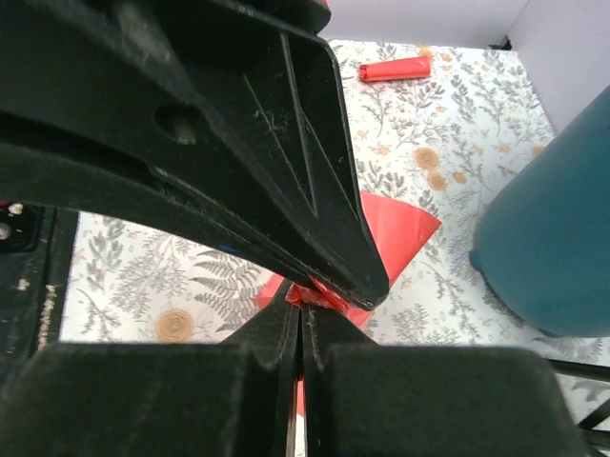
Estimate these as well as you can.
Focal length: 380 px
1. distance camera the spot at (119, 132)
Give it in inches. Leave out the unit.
2.6
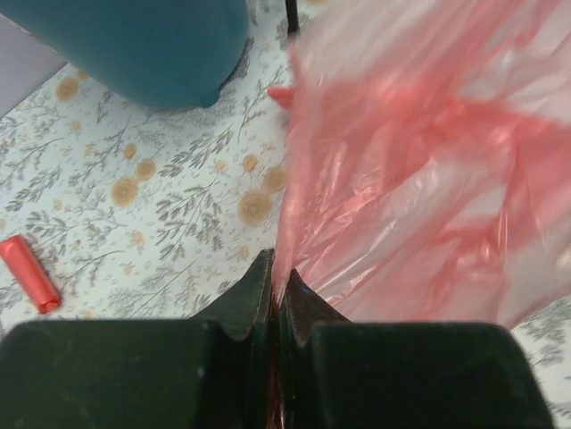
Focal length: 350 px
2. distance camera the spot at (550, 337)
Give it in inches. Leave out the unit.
12.2
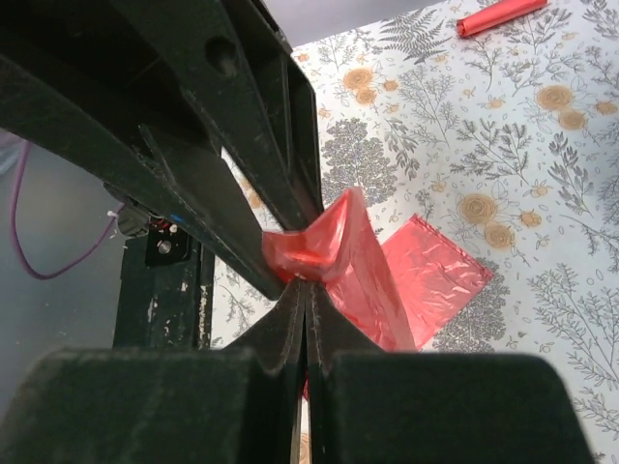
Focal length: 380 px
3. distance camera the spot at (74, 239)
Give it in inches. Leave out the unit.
23.9
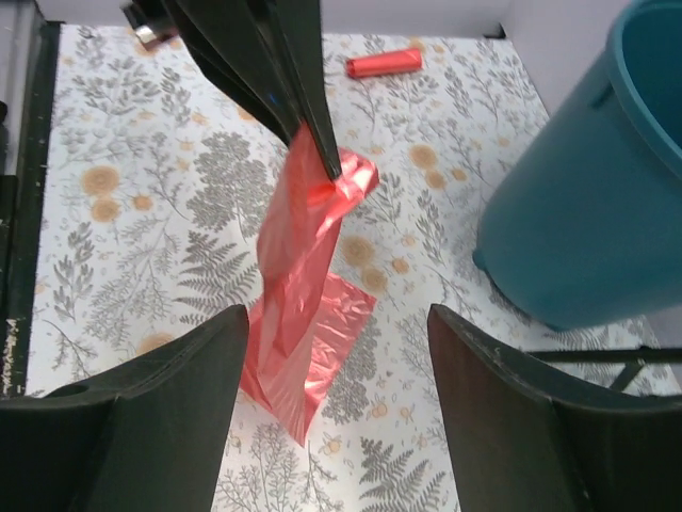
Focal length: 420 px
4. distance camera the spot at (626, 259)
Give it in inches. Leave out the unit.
13.1
